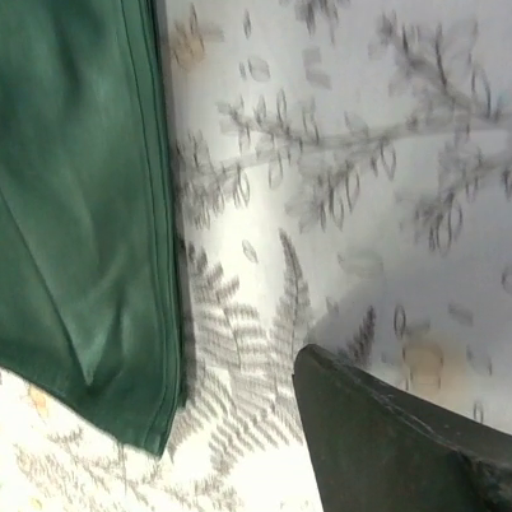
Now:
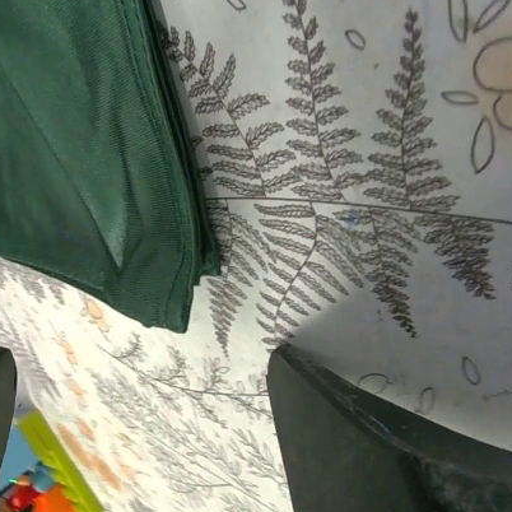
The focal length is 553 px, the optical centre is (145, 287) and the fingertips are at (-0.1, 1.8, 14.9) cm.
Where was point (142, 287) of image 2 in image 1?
[122, 414]
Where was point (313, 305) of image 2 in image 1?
[261, 446]
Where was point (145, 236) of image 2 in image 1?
[124, 367]
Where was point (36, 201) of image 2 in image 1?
[4, 307]
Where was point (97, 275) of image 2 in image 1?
[62, 383]
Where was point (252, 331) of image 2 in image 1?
[202, 450]
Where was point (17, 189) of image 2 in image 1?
out of view
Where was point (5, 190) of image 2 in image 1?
out of view
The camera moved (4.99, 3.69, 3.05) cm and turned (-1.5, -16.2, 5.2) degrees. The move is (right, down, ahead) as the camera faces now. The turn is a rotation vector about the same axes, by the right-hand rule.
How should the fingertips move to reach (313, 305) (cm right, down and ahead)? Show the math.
Match in image 1: (261, 446)
Lens distortion: small
Without the rotation = (261, 446) rotated by (1.5, 16.2, -5.2) degrees = (453, 427)
Disparity in x = 453 - 313 = 140 px
Pixels from centre = 453 - 145 = 308 px
Depth = (focal length · move right - pixels from centre · move ahead) / disparity = (553 · 4.99 - 308 · 3.05) / 140 = (2759.47 - 939.4) / 140 = 1820.07 / 140 = 13.0 cm
Right of the camera = (x - centre x) · depth / focal length = (313 - 145) · 13.0 / 553 = 3.9 cm
Down from the camera = (y - centre y) · depth / focal length = (305 - 287) · 13.0 / 553 = 0.4 cm
Offset = (right, down, depth) - fingertips = (3.9, 0.4, 13.0) - (-0.1, 1.8, 14.9) = (4.0, -1.4, -1.9) cm
Would closing now pinch that exact spot? no
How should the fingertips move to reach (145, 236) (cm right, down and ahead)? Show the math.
Match in image 1: (124, 367)
Lens distortion: small
Without the rotation = (124, 367) rotated by (1.5, 16.2, -5.2) degrees = (290, 349)
Disparity in x = 290 - 145 = 145 px
Pixels from centre = 290 - 145 = 145 px
Depth = (focal length · move right - pixels from centre · move ahead) / disparity = (553 · 4.99 - 145 · 3.05) / 145 = (2759.47 - 442.25) / 145 = 2317.22 / 145 = 16.0 cm
Right of the camera = (x - centre x) · depth / focal length = (145 - 145) · 16.0 / 553 = 0.0 cm
Down from the camera = (y - centre y) · depth / focal length = (236 - 287) · 16.0 / 553 = -1.5 cm
Offset = (right, down, depth) - fingertips = (0.0, -1.5, 16.0) - (-0.1, 1.8, 14.9) = (0.1, -3.3, 1.1) cm
Would closing now pinch that exact spot? no
